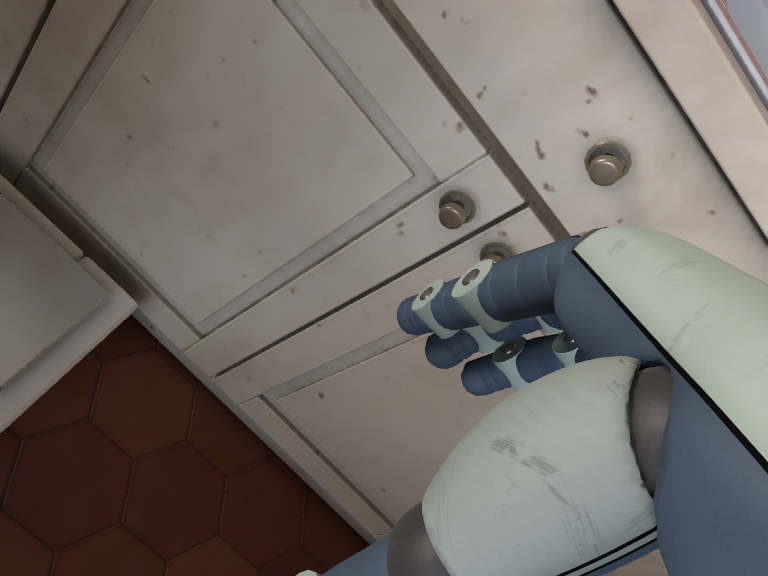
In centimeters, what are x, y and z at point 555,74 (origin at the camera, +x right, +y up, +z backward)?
(14.0, 17.5, -51.1)

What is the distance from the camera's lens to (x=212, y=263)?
0.824 metres

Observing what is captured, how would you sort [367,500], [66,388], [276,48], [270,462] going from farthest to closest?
[270,462]
[367,500]
[66,388]
[276,48]

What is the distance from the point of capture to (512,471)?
7.9 centimetres

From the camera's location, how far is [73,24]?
673 mm

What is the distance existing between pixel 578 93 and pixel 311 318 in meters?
0.437

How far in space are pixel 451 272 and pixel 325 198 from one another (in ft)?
0.524

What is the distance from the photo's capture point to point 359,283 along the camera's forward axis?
738 mm

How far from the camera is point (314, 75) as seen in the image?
0.600 m

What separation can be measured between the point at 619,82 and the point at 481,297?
420 millimetres

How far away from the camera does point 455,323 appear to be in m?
0.162

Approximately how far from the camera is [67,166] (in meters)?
0.820

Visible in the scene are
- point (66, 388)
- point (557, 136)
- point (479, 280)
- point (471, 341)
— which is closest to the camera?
point (479, 280)

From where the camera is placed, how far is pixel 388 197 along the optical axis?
2.159ft

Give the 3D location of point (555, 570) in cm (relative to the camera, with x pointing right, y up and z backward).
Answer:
(2.2, -3.6, -7.9)

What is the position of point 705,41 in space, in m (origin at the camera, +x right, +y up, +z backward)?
(0.223, 0.171, -0.432)

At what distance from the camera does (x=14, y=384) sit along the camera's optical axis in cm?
73.5

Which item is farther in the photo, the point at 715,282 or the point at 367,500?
the point at 367,500

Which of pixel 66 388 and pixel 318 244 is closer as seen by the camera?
pixel 318 244

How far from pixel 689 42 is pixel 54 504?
3.000ft

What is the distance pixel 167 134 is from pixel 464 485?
715 millimetres

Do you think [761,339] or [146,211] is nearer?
[761,339]

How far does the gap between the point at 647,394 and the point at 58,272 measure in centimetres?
85.8
